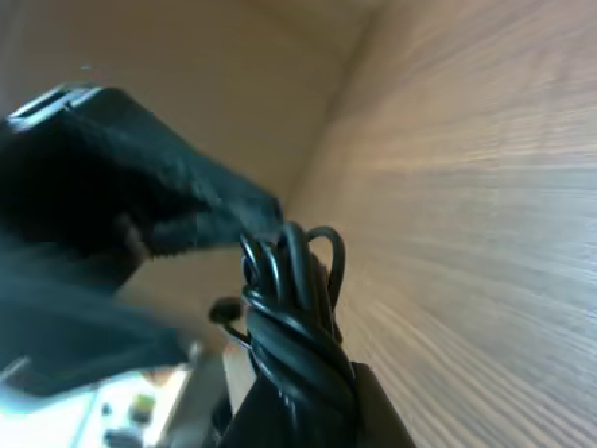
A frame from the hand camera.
Could you estimate how far the surface at (162, 199) is from the camera?
Around 0.159m.
Next: the surface at (298, 199) or the surface at (399, 53), which is closer to the camera?
The surface at (399, 53).
between the surface at (538, 123) and the surface at (46, 350) which is further from camera
The surface at (538, 123).
Camera distance of the surface at (205, 418)?
Around 2.157m.
How far is the surface at (201, 288) from where the picture was taken?
Around 0.901m.
